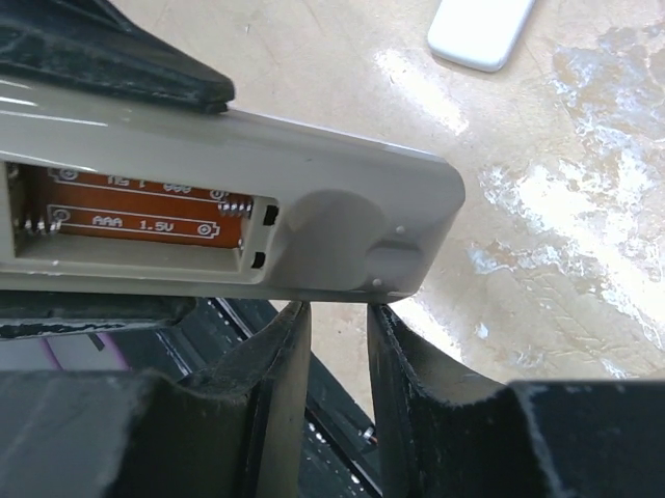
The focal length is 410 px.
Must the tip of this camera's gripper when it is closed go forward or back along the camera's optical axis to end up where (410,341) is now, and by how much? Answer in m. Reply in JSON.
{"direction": "back", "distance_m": 0.052}

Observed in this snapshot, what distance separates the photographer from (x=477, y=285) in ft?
0.904

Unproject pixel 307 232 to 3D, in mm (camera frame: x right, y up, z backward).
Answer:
(-8, 5, -97)

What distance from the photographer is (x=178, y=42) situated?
13.75 inches

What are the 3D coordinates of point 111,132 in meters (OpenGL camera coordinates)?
(-0.041, 0.022, -0.073)

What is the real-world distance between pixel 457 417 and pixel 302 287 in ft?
0.220

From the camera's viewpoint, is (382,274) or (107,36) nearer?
(107,36)

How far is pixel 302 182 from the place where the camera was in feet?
0.295

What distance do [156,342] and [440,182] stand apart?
33.2cm

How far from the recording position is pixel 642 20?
0.238m

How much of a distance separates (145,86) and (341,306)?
0.248m

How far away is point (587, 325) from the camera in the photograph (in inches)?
10.01

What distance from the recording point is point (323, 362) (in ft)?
1.037

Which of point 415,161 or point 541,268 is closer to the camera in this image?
point 415,161

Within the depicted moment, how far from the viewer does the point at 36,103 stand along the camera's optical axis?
6.7 centimetres

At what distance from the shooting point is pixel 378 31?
29.1 cm

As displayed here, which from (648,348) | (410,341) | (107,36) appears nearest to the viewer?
(107,36)

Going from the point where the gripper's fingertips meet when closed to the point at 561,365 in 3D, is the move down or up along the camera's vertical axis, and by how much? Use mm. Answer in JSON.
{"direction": "down", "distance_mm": 53}

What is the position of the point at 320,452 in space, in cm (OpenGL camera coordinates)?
(-1.6, -15.4, -31.7)

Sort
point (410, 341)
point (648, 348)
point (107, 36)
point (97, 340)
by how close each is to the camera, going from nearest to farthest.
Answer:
point (107, 36) < point (410, 341) < point (648, 348) < point (97, 340)

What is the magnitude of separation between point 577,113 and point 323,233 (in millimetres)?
230

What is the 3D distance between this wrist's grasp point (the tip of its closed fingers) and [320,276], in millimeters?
45

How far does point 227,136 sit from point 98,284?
44mm

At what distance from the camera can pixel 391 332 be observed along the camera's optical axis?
0.104m

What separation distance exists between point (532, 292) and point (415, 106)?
149 millimetres

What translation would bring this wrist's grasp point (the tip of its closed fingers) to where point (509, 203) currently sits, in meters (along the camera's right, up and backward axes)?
(0.112, 0.052, -0.117)

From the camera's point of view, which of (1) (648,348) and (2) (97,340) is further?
(2) (97,340)
